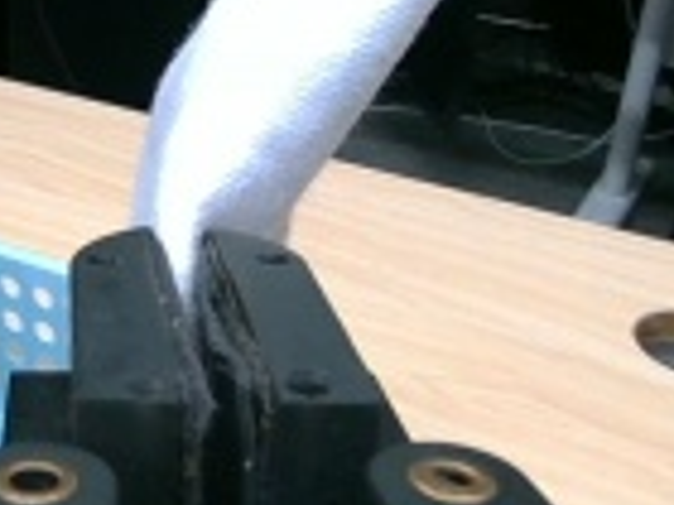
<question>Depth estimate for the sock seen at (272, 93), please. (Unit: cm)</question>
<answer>11.8 centimetres</answer>
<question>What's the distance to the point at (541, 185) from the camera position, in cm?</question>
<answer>190.1 centimetres</answer>
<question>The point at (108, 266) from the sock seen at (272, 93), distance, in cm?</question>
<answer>2.9 centimetres</answer>
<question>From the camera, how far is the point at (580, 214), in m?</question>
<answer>1.793 metres</answer>
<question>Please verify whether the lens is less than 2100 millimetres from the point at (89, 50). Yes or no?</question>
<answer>yes</answer>
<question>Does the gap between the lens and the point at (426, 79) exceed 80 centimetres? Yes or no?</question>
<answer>yes</answer>
